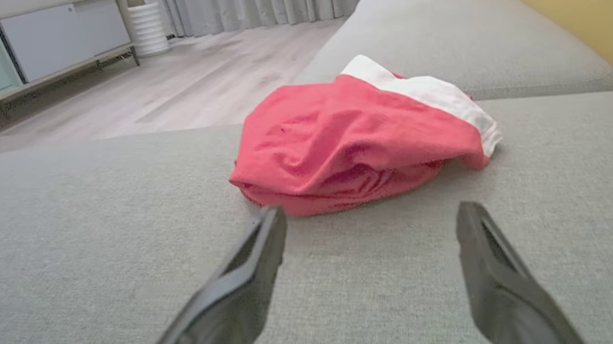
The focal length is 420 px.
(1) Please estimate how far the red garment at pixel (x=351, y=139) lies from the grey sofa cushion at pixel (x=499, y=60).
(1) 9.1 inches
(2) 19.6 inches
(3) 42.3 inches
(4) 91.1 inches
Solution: (2)
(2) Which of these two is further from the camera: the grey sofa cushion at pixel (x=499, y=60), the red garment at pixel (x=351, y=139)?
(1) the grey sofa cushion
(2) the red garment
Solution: (1)
